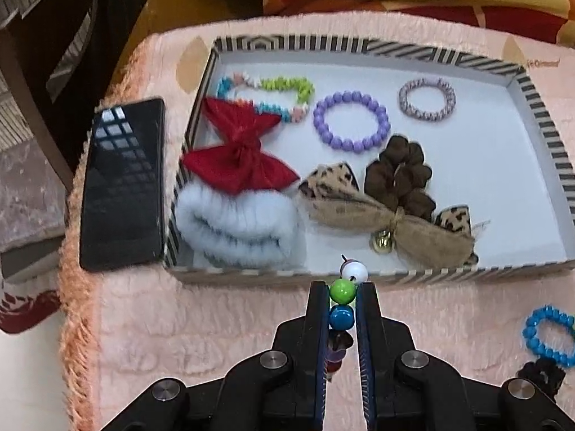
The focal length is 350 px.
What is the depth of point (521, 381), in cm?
6.4
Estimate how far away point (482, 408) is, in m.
0.063
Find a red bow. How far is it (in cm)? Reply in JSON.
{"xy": [232, 167], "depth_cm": 22.0}
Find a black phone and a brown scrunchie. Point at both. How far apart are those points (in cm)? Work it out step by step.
Black phone: at (123, 180), depth ≈ 24.2 cm
Brown scrunchie: at (399, 177), depth ≈ 25.4 cm
Difference across the image ≈ 21.9 cm
Depth difference = 25.4 − 24.2 = 1.2 cm
Distance = √(difference across the image² + depth difference²) = √(21.9² + 1.2²) = 21.9 cm
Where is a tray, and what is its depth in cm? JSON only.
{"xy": [499, 157], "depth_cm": 30.4}
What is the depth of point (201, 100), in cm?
26.1
